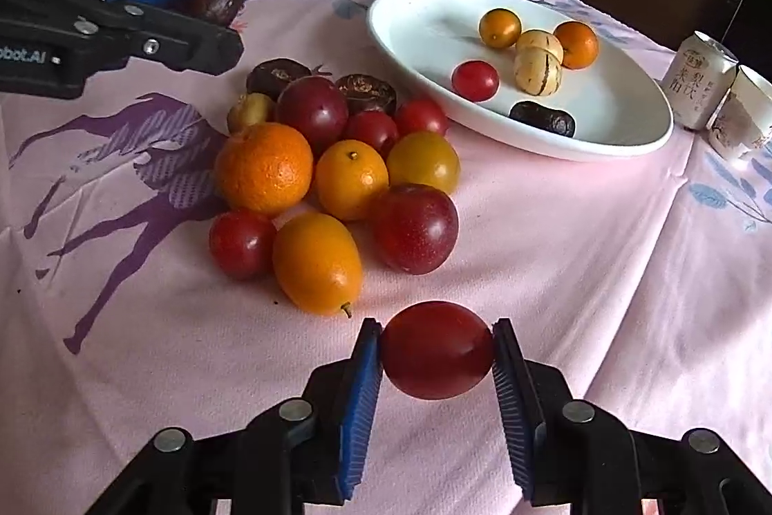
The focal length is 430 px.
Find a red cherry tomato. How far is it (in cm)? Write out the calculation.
Pixel: (475, 81)
Edge pixels: (452, 81), (499, 81)
Size in the image = 499 - 452 = 47 px
True size ≈ 3.1 cm
Depth = focal length × true size / size in the image = 430 × 3.1 / 47 = 28.4 cm
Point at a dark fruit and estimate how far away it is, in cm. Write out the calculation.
Pixel: (414, 222)
Edge pixels: (413, 184), (413, 274)
Size in the image = 274 - 184 = 90 px
True size ≈ 3.7 cm
Depth = focal length × true size / size in the image = 430 × 3.7 / 90 = 17.7 cm
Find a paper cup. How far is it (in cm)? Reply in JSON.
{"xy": [755, 109], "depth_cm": 30.1}
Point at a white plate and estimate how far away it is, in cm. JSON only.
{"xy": [426, 28], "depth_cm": 34.8}
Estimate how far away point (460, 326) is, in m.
0.11
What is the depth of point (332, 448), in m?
0.07
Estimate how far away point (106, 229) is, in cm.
16.4
